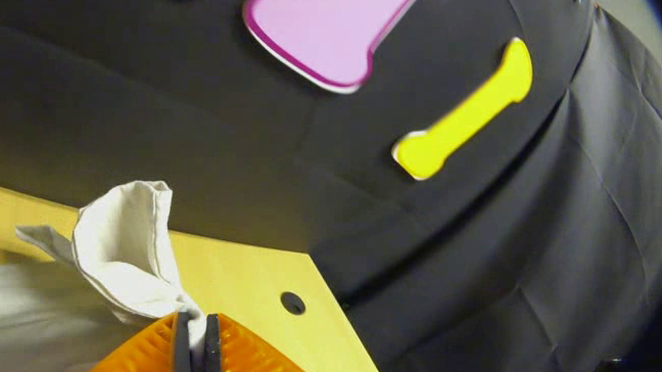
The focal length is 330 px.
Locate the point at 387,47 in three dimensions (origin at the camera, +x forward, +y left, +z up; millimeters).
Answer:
(292, -66, 146)

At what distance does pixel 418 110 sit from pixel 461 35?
0.403 ft

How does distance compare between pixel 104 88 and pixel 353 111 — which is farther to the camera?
pixel 353 111

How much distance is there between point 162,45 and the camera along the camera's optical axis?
19.2 cm

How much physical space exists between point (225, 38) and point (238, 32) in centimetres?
1.1

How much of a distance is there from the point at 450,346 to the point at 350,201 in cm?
60.3

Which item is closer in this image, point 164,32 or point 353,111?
point 164,32

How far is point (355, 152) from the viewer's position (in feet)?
1.35

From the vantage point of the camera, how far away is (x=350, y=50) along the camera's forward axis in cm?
27.4

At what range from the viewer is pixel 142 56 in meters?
0.19

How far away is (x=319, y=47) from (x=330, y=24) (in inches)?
1.01

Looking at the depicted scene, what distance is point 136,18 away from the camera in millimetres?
164

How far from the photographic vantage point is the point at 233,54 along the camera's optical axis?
0.744 ft

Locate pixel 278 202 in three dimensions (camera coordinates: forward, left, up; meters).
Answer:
(0.447, 0.072, -0.026)

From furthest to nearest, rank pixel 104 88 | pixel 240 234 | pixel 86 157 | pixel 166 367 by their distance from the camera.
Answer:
pixel 240 234 > pixel 86 157 > pixel 104 88 > pixel 166 367

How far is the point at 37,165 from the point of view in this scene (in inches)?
8.86

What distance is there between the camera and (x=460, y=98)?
422mm
